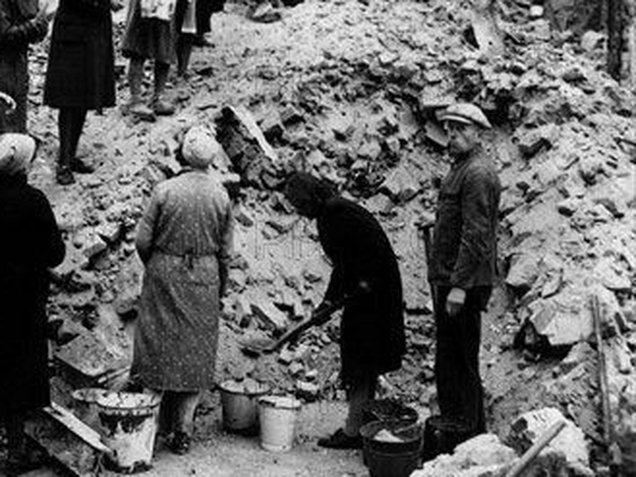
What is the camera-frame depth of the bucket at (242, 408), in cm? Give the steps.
Edge pixels: (242, 380), (242, 435)
Actual size parallel to the image plane ≈ 30.2 cm
Size in pixels = 435 - 380 = 55 px
Focal length ≈ 1090 px
Depth = focal length * actual size / size in pixels = 1090 * 30.2 / 55 = 598.5 cm
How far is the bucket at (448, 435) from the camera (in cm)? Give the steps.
Edge pixels: (422, 438), (469, 438)
Actual size parallel to the image plane ≈ 23.9 cm
Size in pixels = 469 - 422 = 47 px
Depth = focal length * actual size / size in pixels = 1090 * 23.9 / 47 = 554.3 cm
